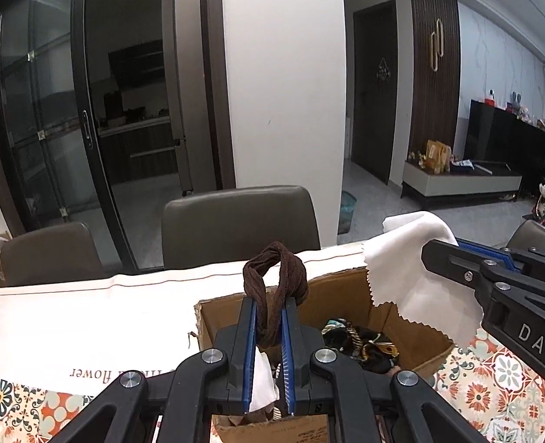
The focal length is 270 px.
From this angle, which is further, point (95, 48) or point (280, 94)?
point (95, 48)

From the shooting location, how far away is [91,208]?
1.340 meters

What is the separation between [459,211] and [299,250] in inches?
96.52

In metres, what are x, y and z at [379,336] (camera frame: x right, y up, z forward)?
(0.145, -0.153, 0.314)

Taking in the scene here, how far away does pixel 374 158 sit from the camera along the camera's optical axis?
9.780 feet

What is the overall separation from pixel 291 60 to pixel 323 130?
0.400 m

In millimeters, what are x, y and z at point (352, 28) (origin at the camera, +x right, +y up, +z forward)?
(1044, 2530, 2689)

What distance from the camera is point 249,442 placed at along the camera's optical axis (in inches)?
6.64

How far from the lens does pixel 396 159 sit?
2541 millimetres

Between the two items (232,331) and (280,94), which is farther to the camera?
(280,94)

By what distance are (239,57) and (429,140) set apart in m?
2.098

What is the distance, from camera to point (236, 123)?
3.942ft

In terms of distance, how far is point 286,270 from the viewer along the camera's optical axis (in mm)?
120

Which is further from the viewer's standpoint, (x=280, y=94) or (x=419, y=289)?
(x=280, y=94)

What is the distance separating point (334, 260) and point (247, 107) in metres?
0.905

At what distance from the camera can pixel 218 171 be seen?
1332mm

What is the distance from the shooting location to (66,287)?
48.4cm
